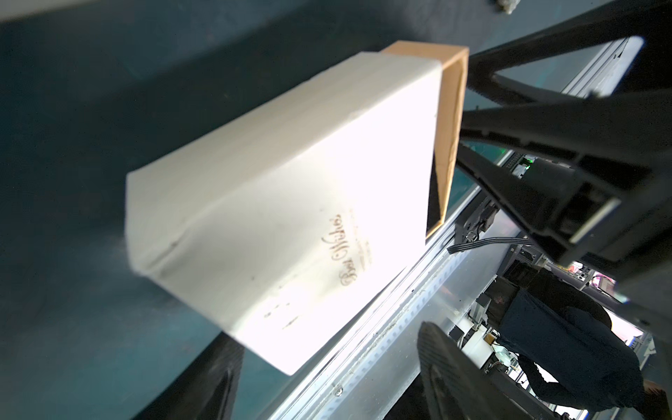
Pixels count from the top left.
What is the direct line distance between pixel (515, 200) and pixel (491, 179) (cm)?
about 1.4 centimetres
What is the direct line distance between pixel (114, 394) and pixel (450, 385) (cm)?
about 12.9 centimetres
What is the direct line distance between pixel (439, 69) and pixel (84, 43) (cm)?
about 9.0 centimetres
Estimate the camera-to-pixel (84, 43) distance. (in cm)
about 5.2 centimetres
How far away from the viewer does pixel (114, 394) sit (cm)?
about 9.5 centimetres
